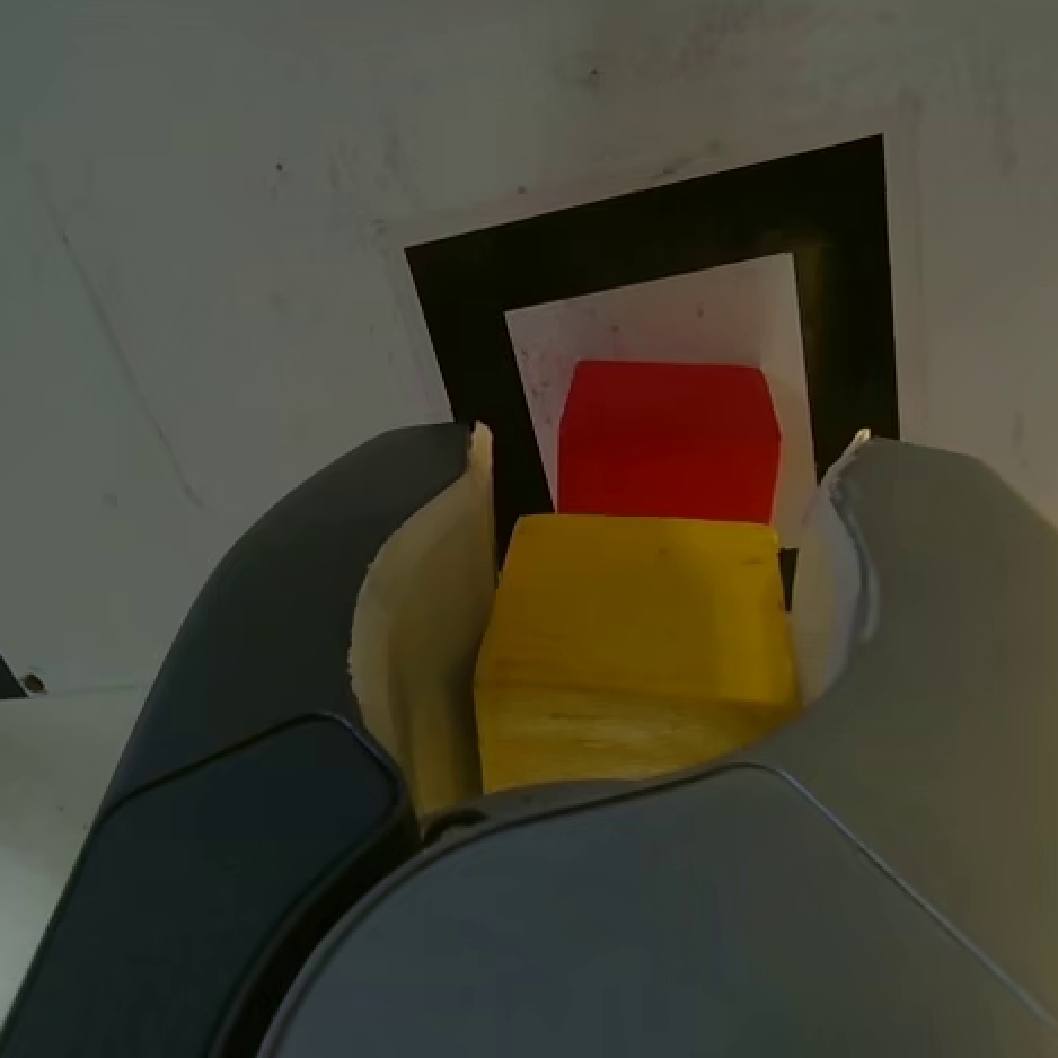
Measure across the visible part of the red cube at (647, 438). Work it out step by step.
Real size ≈ 4.0 cm
Edges: (559, 433), (780, 446)
Apparent size = √((780 − 559)² + (446 − 433)²) = 221 px
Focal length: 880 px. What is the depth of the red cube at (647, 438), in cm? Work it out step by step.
Depth = focal length × real size ÷ apparent size = 880 × 4.0 ÷ 221 = 15.9 cm
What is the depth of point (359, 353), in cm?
20.6
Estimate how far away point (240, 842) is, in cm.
7.2
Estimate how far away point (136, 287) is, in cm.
20.8
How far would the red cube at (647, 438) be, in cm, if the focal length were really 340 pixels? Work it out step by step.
Depth = focal length × real size ÷ apparent size = 340 × 4.0 ÷ 221 = 6.2 cm
